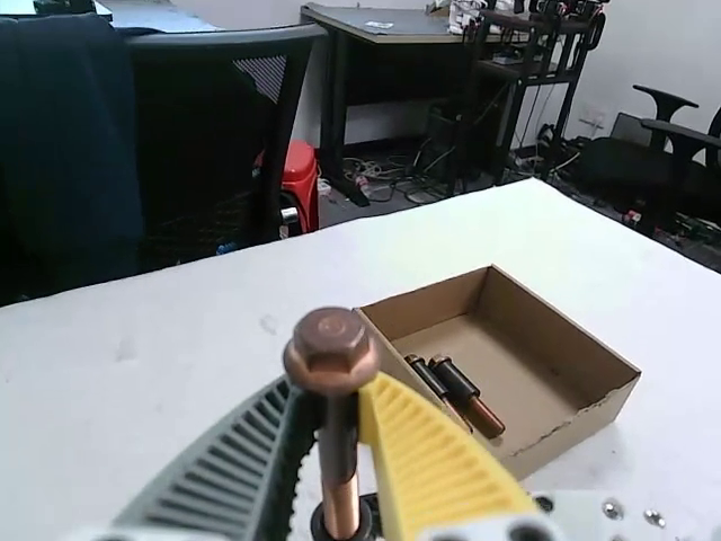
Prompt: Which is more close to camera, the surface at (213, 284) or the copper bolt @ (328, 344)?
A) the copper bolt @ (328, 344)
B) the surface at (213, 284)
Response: A) the copper bolt @ (328, 344)

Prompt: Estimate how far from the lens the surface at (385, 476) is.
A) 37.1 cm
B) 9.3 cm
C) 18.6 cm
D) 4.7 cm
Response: B) 9.3 cm

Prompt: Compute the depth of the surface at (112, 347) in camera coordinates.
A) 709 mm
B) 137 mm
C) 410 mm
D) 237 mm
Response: C) 410 mm

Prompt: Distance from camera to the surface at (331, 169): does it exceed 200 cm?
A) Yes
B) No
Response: A) Yes

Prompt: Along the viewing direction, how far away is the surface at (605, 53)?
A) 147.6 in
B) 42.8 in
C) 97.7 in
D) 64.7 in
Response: C) 97.7 in

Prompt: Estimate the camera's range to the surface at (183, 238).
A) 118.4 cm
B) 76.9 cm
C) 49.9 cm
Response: B) 76.9 cm

